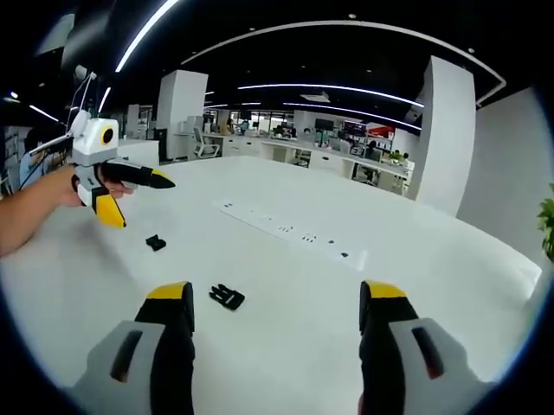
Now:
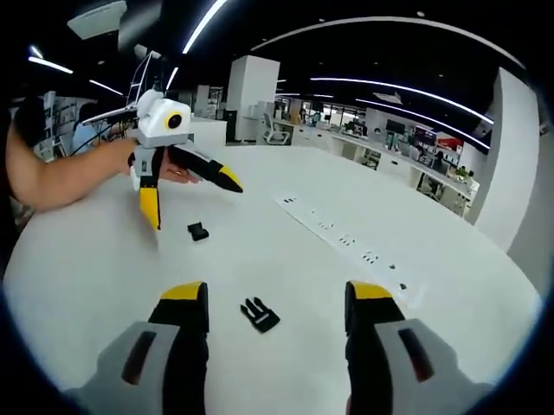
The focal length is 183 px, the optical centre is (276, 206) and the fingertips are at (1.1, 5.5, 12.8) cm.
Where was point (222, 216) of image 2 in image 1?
[173, 227]
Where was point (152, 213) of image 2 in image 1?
[114, 218]
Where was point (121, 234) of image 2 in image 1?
[84, 259]
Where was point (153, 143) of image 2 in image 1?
[92, 160]
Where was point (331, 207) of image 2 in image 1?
[268, 205]
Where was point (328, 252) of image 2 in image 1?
[273, 241]
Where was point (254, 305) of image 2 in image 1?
[220, 290]
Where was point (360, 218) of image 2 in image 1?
[296, 209]
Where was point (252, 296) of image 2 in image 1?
[216, 283]
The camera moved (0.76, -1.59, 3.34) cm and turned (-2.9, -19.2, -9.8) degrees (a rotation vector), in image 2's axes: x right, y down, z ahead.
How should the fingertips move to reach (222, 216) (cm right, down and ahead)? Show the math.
Same point in image 1: (173, 227)
Lens distortion: too large to triangulate
Depth by eye ≈ 25.1 cm
Right of the camera ≈ -7.6 cm
Down from the camera ≈ 1.5 cm
Offset = (right, down, depth) - fingertips = (-7.6, 1.5, 25.1) - (1.1, 5.5, 12.8) = (-8.7, -4.0, 12.3) cm
Is that point where the fingertips would close? no
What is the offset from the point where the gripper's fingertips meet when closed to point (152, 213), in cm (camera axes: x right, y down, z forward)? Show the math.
Same point in image 1: (114, 218)
Lens distortion: too large to triangulate
Depth by eye ≈ 15.8 cm
Right of the camera ≈ -12.7 cm
Down from the camera ≈ 0.8 cm
Offset = (right, down, depth) - fingertips = (-12.7, 0.8, 15.8) - (1.1, 5.5, 12.8) = (-13.8, -4.7, 3.0) cm
Is that point where the fingertips would close? no
